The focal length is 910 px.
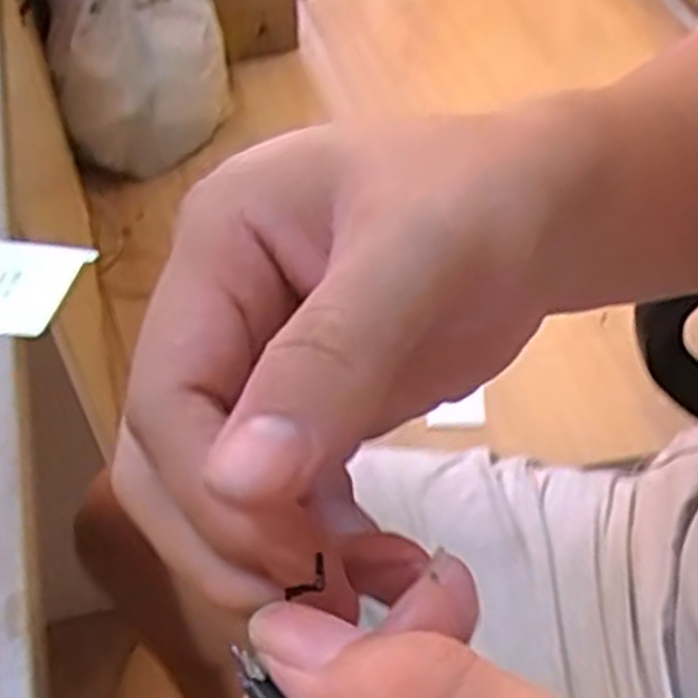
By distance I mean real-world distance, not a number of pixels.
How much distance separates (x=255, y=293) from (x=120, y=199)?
1533 mm

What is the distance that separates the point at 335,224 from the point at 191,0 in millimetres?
1546

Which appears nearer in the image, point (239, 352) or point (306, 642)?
point (306, 642)

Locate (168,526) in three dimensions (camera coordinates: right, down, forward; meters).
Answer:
(-0.037, 0.037, 0.190)

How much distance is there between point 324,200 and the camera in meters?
0.197

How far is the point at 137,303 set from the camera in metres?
1.464

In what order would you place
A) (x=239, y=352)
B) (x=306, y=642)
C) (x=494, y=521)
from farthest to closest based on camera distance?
1. (x=494, y=521)
2. (x=239, y=352)
3. (x=306, y=642)

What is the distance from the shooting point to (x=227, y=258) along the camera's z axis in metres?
0.195

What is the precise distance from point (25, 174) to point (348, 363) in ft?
5.067

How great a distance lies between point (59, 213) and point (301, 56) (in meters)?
0.605

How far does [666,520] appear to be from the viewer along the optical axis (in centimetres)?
44.3

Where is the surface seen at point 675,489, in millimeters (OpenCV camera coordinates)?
(168, 72, 450)

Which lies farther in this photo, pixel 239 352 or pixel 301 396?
pixel 239 352

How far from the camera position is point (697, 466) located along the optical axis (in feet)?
1.484

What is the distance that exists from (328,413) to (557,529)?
33.8 centimetres

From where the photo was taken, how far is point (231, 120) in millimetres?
1879

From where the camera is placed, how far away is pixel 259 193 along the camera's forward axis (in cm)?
19.8

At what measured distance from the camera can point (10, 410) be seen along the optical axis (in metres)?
0.340

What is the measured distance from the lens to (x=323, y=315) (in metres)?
0.169

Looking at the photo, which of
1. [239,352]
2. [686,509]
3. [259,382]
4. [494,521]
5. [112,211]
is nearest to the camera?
[259,382]

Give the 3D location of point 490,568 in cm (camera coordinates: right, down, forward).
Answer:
(7.2, 11.1, 44.7)

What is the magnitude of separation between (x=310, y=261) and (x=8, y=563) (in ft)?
0.543
